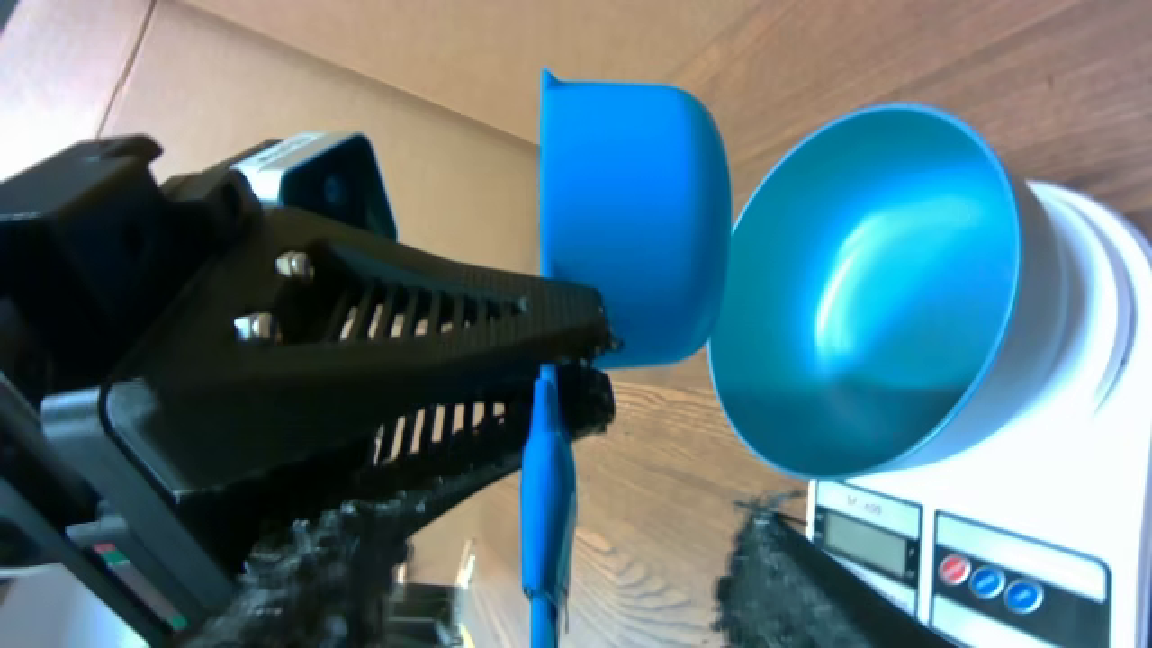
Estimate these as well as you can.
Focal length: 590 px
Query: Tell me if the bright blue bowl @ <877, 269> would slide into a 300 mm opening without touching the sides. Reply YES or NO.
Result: YES.
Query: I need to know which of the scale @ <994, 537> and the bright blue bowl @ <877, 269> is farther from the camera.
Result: The bright blue bowl.
